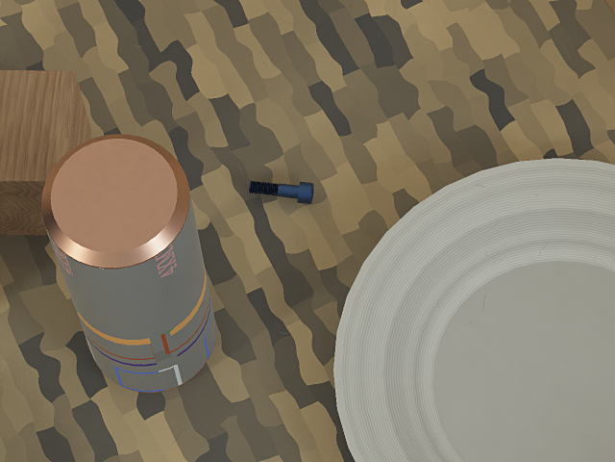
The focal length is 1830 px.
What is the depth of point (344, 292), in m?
0.77
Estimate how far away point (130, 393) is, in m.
0.76
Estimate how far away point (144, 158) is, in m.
0.65
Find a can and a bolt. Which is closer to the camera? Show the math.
Can: at (132, 260), depth ≈ 63.9 cm
Bolt: at (284, 191), depth ≈ 78.7 cm
Depths: 63.9 < 78.7
Closer: can
